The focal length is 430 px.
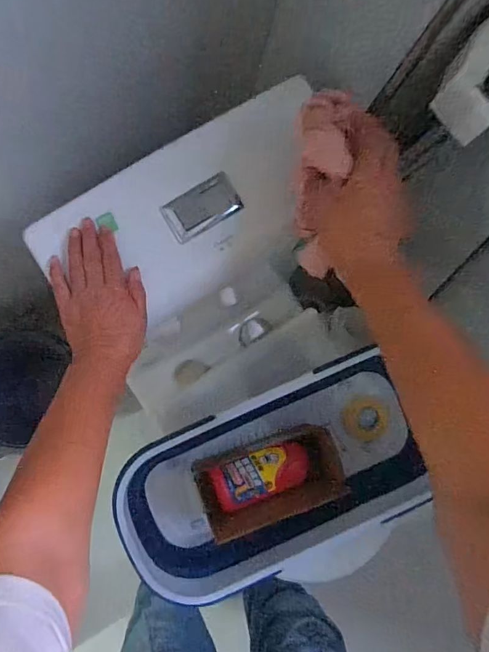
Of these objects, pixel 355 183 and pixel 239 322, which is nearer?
pixel 355 183

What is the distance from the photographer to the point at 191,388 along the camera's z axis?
2.777ft

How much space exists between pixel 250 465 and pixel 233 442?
0.222 ft

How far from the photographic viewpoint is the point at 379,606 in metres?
0.752

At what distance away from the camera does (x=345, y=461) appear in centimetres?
79.8

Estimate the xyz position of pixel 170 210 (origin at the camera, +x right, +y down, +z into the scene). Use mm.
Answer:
(-88, -129, 509)

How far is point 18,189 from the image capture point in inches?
21.83

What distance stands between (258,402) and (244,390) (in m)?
0.208

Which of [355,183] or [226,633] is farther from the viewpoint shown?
[226,633]

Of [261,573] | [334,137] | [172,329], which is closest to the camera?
[334,137]

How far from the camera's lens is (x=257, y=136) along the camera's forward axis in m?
0.749

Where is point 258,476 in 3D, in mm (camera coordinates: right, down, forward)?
(22, 260, 728)

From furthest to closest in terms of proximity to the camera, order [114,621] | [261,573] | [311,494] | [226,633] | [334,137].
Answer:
1. [226,633]
2. [114,621]
3. [311,494]
4. [261,573]
5. [334,137]

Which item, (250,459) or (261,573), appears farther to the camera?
(250,459)

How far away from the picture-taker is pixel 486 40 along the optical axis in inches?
17.88

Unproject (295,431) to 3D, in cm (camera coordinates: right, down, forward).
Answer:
(8.4, 18.6, 75.6)

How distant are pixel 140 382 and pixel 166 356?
0.071m

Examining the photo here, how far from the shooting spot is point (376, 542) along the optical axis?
0.784 meters

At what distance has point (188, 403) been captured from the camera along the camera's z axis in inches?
33.29

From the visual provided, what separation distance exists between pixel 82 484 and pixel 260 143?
24.48 inches

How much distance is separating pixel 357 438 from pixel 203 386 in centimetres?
30.2

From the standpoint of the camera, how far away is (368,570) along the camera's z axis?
781 mm

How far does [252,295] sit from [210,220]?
349 mm
